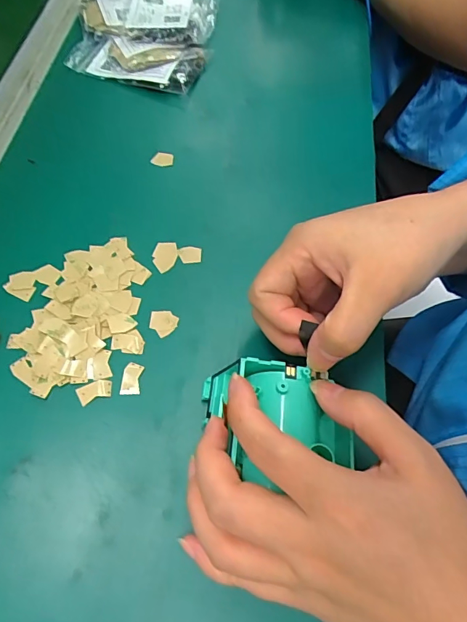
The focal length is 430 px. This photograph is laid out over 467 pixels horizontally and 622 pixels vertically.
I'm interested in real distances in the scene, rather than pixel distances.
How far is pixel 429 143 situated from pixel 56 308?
50.8 cm

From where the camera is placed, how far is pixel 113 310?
0.943ft

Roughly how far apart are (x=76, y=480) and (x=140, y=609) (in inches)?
2.83

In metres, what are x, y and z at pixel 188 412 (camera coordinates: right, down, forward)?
(-0.027, 0.061, 0.258)

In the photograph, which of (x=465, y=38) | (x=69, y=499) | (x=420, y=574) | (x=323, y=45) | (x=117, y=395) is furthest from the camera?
(x=323, y=45)

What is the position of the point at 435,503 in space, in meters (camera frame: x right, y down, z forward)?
(0.088, 0.084, 0.187)

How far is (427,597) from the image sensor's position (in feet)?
0.578

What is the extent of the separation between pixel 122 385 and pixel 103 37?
0.345m

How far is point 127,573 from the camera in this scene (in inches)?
8.62

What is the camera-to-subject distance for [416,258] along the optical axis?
0.705 ft

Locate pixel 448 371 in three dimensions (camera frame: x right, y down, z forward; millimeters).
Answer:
(121, 34, 241)

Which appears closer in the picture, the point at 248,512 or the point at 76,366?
the point at 248,512

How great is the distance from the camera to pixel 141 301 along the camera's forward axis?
29.5 centimetres

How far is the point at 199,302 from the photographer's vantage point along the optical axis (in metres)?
0.299

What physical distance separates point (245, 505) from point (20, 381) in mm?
160

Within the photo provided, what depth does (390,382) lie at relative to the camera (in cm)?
38.3

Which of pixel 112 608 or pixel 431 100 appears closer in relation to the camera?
pixel 112 608

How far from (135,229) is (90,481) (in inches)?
13.62

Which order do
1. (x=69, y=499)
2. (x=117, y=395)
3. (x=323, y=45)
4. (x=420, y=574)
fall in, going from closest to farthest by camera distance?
1. (x=420, y=574)
2. (x=69, y=499)
3. (x=117, y=395)
4. (x=323, y=45)

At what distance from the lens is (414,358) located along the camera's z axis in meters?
0.383

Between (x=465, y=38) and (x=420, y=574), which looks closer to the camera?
(x=420, y=574)

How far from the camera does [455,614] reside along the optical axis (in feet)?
0.570

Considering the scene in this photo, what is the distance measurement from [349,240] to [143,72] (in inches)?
11.20
